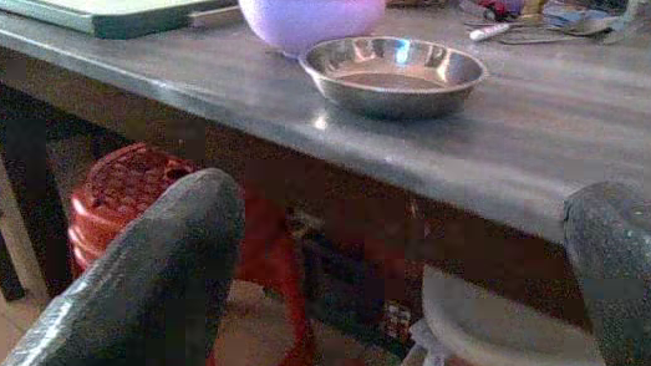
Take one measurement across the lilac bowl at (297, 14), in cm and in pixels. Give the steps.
Real span ≈ 12.2 cm
Opposite edges: (243, 14), (382, 14)
Span in pixels = 382 - 243 = 139 px
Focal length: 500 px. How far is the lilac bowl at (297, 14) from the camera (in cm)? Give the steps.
Distance = focal length × real span / span in pixels = 500 × 12.2 / 139 = 43.9 cm
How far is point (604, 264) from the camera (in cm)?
8.4
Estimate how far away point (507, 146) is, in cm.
31.3
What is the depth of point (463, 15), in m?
0.684
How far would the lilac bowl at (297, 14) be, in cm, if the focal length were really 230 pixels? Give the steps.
Distance = focal length × real span / span in pixels = 230 × 12.2 / 139 = 20.2 cm
